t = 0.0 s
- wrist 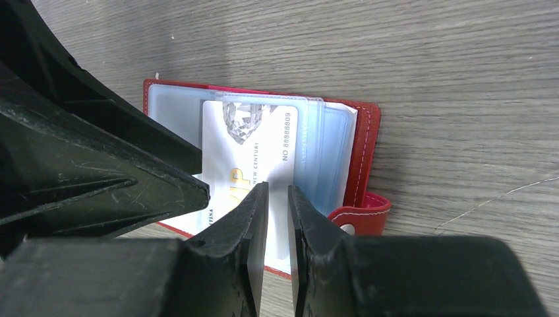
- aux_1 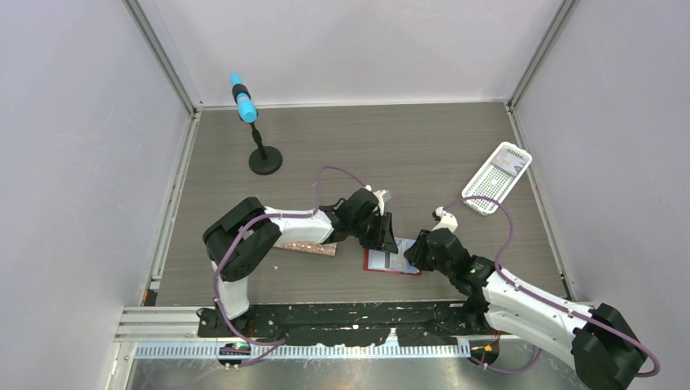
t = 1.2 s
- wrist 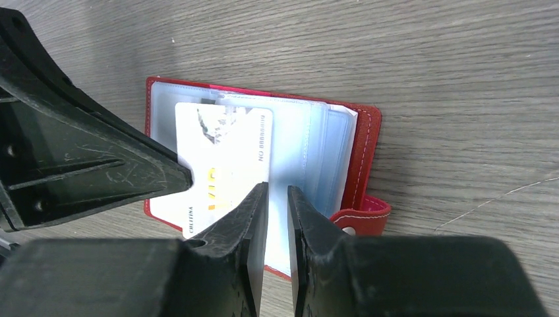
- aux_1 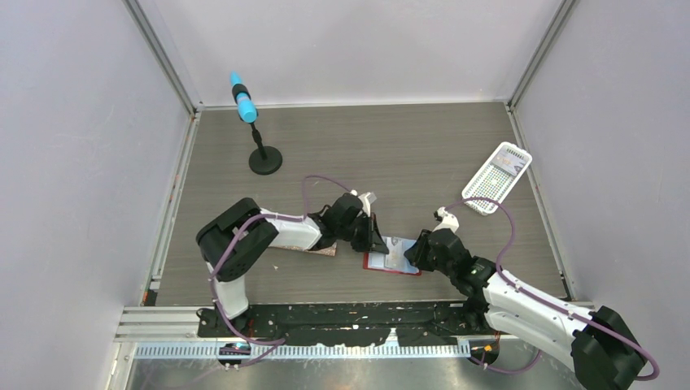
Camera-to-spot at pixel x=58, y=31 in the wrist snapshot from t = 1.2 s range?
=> 25.3 cm
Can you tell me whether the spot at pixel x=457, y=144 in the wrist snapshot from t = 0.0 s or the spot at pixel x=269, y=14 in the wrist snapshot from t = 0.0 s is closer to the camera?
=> the spot at pixel x=457, y=144 in the wrist snapshot from t = 0.0 s
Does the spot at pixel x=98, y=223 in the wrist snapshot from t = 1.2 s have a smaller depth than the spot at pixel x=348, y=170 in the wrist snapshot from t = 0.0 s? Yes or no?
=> no
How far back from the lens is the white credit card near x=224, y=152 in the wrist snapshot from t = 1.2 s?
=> 16.0 cm
